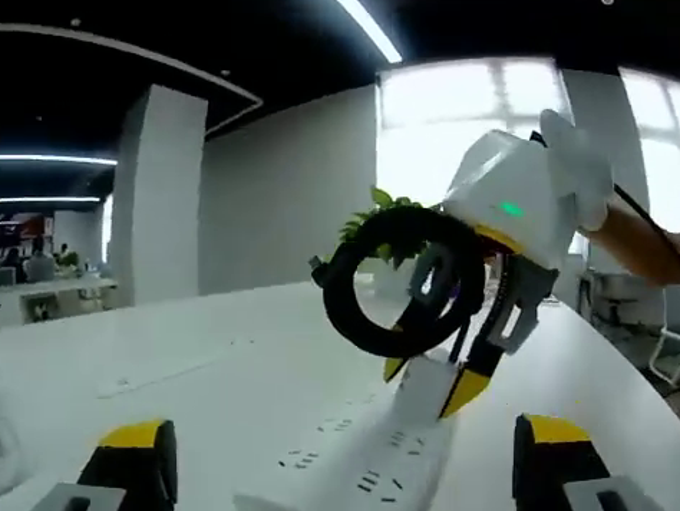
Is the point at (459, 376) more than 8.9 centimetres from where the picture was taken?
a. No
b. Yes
b
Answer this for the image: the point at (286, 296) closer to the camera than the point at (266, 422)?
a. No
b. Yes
a
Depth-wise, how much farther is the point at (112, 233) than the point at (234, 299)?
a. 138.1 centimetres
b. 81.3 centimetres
a
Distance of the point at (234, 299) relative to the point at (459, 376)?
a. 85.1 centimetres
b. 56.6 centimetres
a
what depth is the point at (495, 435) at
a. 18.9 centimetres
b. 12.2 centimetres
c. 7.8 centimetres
a
